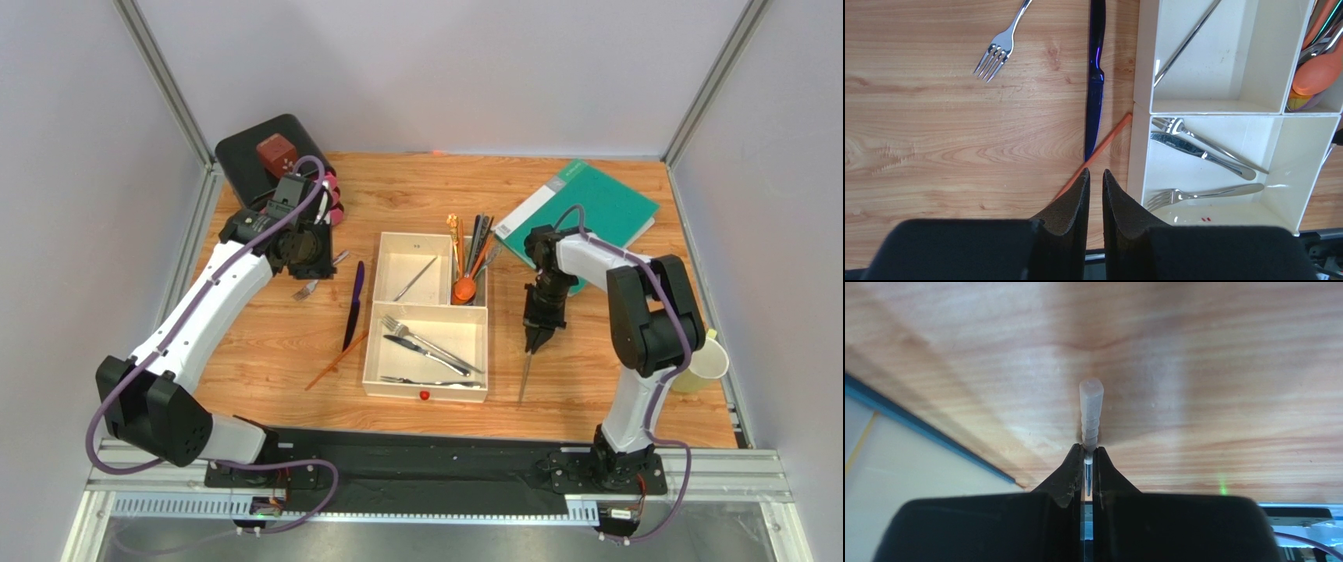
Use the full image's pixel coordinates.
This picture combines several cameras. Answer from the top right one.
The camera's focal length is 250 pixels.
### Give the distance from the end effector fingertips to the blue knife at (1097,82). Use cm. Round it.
About 18 cm.

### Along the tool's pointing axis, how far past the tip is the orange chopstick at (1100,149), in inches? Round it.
Around 5 in forward.

